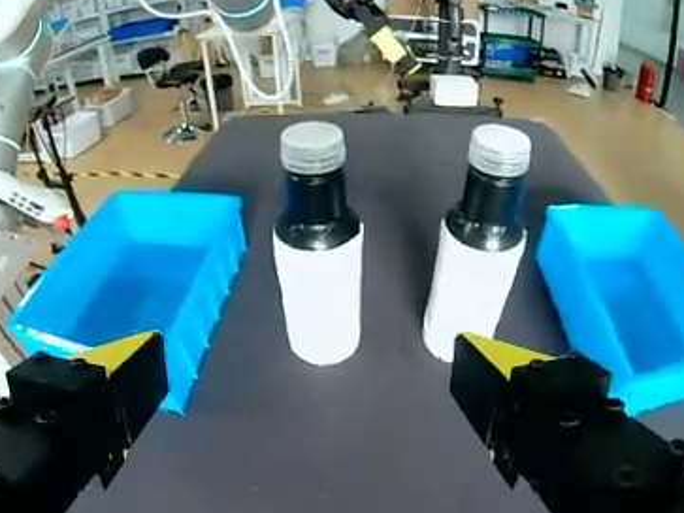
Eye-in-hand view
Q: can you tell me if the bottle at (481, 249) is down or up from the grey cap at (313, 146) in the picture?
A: Down.
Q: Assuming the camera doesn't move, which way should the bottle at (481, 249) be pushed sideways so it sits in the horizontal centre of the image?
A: Left.
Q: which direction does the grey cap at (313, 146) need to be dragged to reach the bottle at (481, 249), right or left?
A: Right.
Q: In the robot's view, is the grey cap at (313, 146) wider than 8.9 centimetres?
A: Nope.
